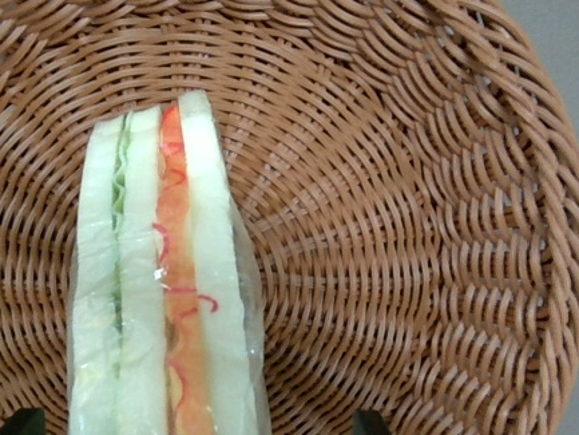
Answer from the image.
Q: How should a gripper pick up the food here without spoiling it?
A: Grip it gently from its sides, since it is soft and squashes easily.
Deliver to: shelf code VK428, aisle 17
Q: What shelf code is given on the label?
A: Shelf code VK428
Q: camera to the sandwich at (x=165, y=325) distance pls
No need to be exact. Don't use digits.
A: five inches
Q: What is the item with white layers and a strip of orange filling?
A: It is a sandwich in clear plastic wrapping.
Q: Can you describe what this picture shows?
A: A sandwich in clear wrapping lies in a round, brown woven wicker basket, seen from above.
